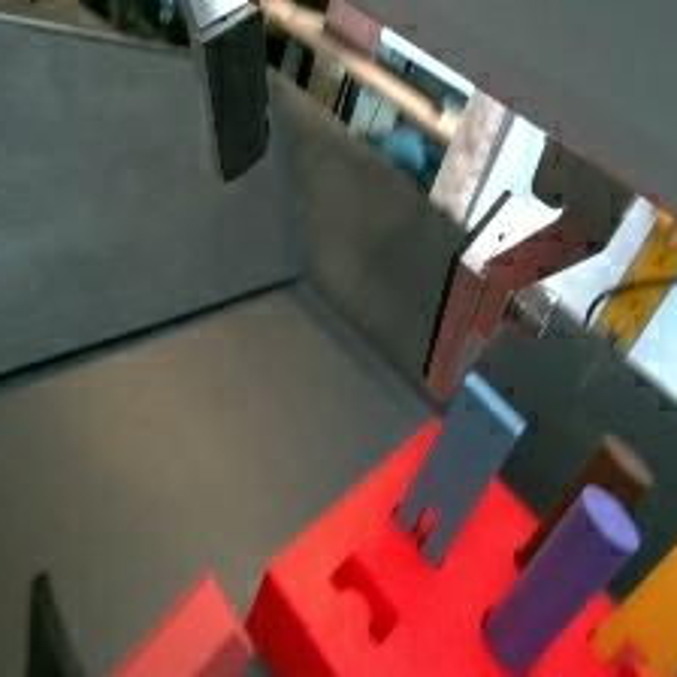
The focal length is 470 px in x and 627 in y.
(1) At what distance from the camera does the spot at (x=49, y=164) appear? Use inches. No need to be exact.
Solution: It's about 15 inches away.
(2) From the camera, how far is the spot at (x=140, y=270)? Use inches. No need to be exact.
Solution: The spot at (x=140, y=270) sits about 17 inches away.
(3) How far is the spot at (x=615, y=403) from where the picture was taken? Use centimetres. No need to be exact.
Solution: 47 centimetres or so.
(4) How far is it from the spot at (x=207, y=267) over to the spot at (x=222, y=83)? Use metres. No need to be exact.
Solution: Best guess: 0.36 metres.
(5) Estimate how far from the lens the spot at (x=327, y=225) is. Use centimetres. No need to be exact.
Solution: The camera is 60 centimetres from the spot at (x=327, y=225).
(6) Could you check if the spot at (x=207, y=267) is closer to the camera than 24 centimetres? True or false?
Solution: false
